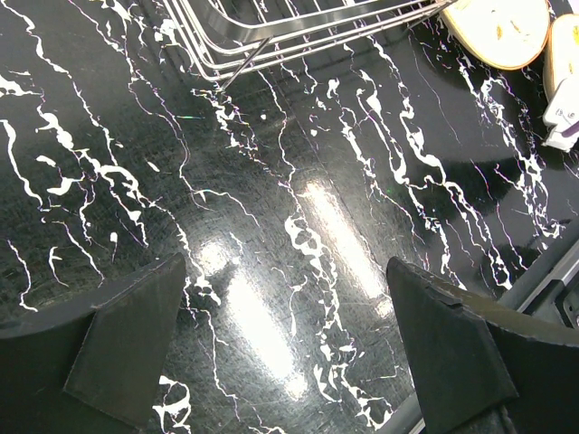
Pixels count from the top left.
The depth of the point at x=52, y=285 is 23.2 cm.
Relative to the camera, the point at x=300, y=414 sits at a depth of 28.5 cm.
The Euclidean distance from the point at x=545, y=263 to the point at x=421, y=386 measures 41.1 cm.
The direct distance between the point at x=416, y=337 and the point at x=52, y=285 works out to 23.1 cm.
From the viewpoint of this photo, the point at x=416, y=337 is 11.8 cm away.
